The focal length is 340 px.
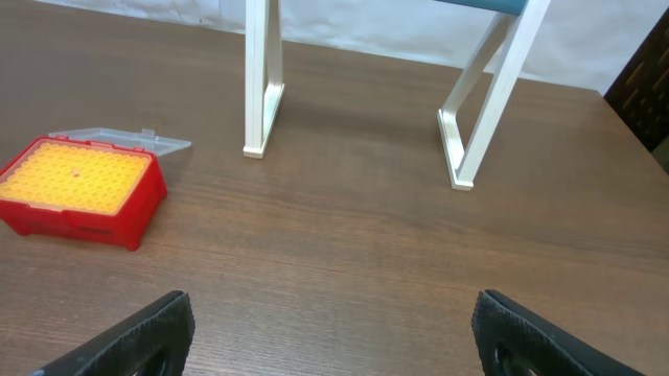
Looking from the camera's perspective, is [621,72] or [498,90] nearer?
[498,90]

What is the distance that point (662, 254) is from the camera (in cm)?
44.0

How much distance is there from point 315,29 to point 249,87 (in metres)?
0.341

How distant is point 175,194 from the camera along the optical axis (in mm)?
402

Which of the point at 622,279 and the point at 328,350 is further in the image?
the point at 622,279

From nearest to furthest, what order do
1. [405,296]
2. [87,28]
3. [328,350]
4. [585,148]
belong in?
[328,350] → [405,296] → [585,148] → [87,28]

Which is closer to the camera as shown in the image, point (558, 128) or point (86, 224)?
point (86, 224)

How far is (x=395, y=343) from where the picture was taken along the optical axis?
322 mm

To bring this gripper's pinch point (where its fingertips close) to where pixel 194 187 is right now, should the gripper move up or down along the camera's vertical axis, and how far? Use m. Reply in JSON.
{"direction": "up", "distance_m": 0.034}

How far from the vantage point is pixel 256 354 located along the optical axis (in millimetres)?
300

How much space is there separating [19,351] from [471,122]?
631 millimetres

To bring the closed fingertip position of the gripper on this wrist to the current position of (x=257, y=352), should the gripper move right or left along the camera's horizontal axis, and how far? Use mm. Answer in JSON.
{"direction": "left", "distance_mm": 66}

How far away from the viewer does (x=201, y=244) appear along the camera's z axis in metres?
0.364

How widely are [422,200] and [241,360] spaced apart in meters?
0.285

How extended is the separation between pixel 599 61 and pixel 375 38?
461 millimetres

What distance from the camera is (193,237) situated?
0.368 meters

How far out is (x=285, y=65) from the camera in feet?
2.059

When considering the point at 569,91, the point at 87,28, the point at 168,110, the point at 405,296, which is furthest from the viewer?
the point at 569,91

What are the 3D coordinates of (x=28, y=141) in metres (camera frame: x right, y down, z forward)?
(-0.380, -0.061, 0.425)

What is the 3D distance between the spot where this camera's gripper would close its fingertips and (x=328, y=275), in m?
0.267

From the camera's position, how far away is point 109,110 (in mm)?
485

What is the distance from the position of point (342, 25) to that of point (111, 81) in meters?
0.419

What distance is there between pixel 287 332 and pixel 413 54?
601 millimetres

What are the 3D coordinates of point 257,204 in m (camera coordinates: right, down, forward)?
(-0.089, 0.016, 0.410)

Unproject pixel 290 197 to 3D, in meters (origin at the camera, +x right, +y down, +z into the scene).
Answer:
(-0.051, 0.009, 0.423)

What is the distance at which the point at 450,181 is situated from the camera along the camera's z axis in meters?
0.480

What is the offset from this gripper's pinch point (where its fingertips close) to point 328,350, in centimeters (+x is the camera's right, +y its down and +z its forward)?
(-0.3, 11.5, 21.0)
